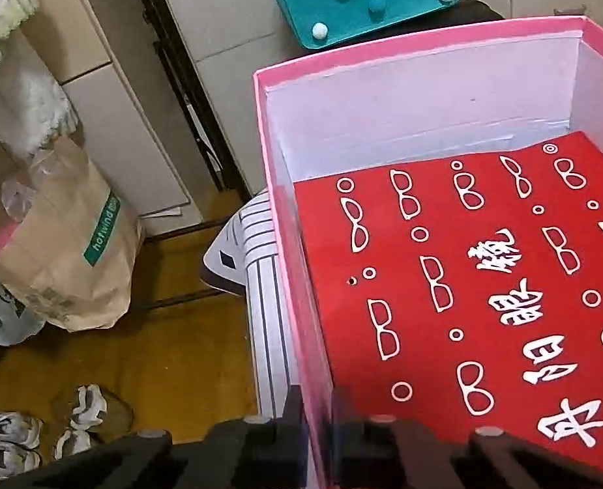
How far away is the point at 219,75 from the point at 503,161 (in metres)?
0.782

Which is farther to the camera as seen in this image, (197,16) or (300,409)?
(197,16)

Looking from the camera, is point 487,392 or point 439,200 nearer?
point 487,392

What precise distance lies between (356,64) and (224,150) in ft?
2.909

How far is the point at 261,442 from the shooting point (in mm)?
98

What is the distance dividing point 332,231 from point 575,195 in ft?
0.484

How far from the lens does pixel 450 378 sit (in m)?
0.209

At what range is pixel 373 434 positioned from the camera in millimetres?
98

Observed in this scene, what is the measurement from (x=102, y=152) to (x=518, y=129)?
42.07 inches

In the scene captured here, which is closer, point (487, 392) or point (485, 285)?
point (487, 392)

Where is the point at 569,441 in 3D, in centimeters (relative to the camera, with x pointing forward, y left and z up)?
(17.3, -11.5, -8.2)

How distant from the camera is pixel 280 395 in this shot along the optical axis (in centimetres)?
24.5

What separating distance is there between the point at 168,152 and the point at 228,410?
63.9 cm

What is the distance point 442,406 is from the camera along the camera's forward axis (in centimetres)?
20.1

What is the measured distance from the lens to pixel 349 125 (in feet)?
0.944

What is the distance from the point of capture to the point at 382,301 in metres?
0.243

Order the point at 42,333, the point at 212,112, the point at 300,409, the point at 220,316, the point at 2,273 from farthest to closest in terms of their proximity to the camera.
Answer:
1. the point at 42,333
2. the point at 220,316
3. the point at 212,112
4. the point at 2,273
5. the point at 300,409

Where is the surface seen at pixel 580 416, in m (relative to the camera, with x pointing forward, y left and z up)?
(0.178, -0.122, -0.073)

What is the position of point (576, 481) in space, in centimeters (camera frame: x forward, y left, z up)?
(6.6, -4.7, -4.0)

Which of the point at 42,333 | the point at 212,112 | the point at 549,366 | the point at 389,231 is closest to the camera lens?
the point at 549,366

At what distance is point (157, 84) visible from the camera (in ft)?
3.746

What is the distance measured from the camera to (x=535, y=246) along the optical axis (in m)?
0.242

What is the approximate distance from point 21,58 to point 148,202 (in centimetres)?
54.3
